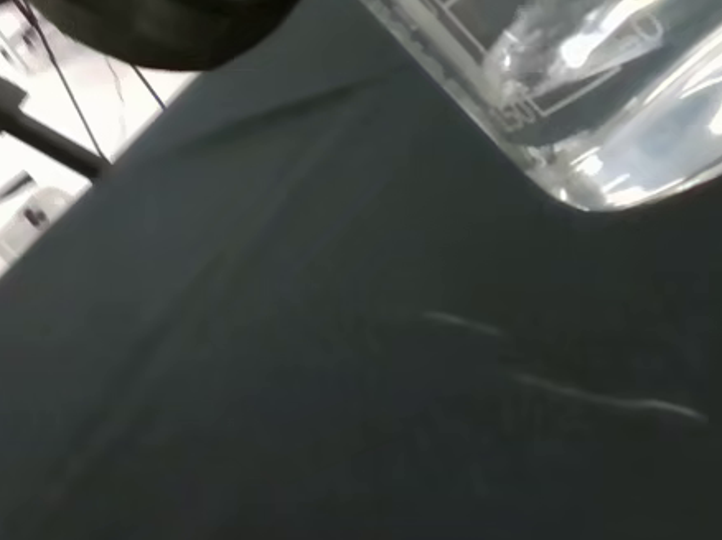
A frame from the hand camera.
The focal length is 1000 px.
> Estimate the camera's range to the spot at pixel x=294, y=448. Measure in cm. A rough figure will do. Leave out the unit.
33
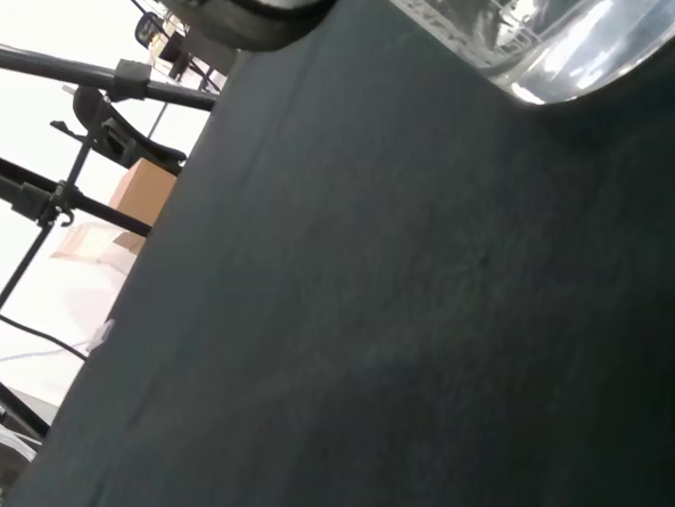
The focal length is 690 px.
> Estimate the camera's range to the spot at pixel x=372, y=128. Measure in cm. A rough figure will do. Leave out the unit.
25
